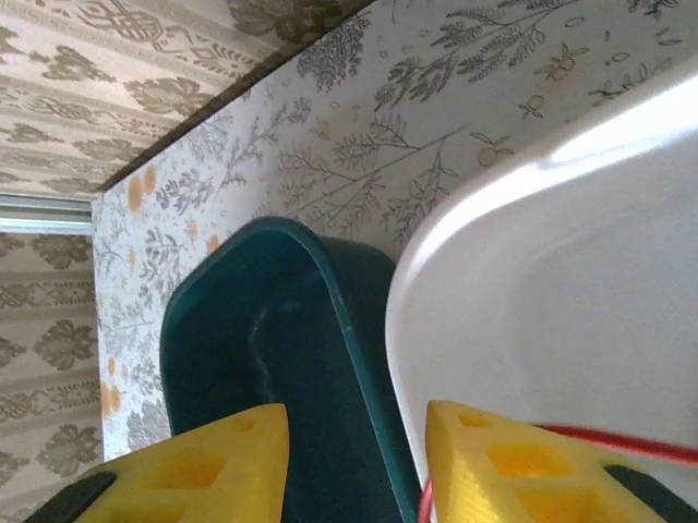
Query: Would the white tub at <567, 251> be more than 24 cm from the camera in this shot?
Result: no
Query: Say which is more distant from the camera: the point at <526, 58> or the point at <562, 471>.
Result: The point at <526, 58> is the farther one.
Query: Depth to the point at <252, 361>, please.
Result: I'd say 28.8 cm.
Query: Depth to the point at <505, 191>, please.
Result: Maybe 11.8 cm.
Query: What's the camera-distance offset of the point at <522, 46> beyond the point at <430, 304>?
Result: Around 3.1 cm deeper.
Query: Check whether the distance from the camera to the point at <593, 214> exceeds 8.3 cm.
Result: yes
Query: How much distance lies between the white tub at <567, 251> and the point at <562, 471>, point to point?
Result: I'd say 11.3 cm.
